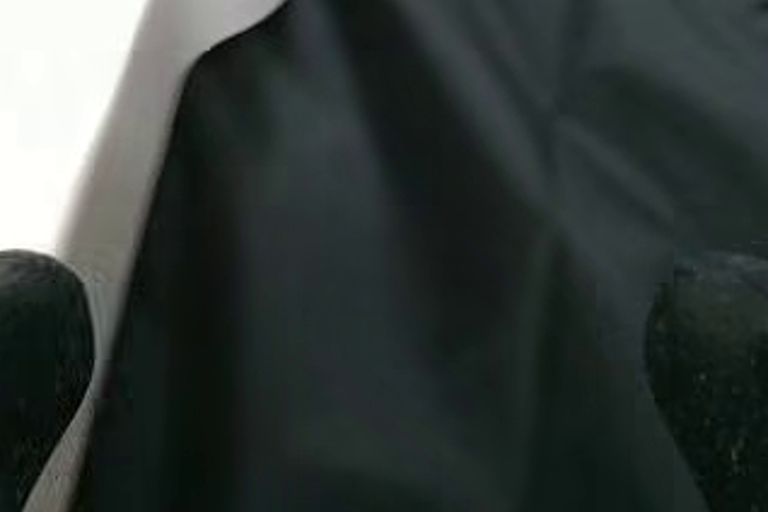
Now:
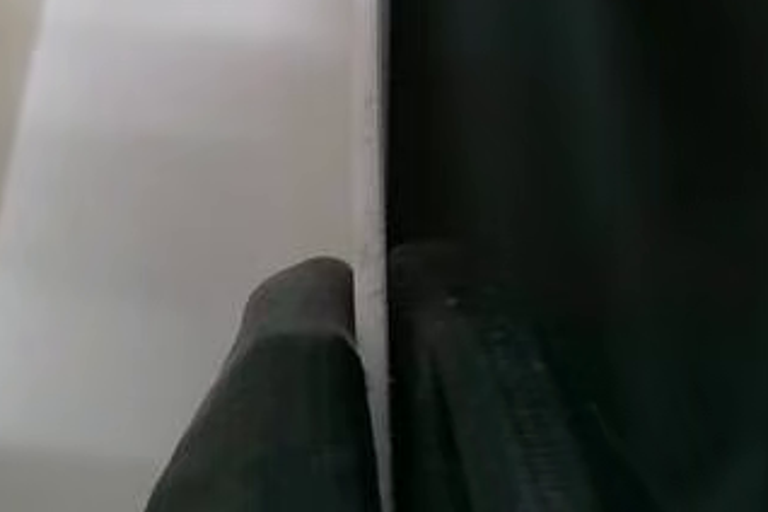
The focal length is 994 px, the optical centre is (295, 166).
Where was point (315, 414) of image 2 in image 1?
on the gripper
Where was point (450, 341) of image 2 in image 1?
on the gripper
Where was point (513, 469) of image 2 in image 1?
on the gripper
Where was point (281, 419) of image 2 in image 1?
on the gripper
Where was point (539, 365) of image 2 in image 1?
on the gripper
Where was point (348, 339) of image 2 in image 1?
on the gripper
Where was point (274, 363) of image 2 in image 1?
on the gripper
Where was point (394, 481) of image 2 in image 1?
on the gripper
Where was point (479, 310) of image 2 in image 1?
on the gripper
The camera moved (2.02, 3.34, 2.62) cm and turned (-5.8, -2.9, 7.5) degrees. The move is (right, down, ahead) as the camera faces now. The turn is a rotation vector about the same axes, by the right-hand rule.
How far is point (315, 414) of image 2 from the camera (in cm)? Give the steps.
Same point in image 1: it moves with the camera, so can't triangulate
Depth by eye: about 6.6 cm
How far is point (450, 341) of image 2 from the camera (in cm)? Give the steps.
Same point in image 1: it moves with the camera, so can't triangulate
Depth by eye: about 7.2 cm
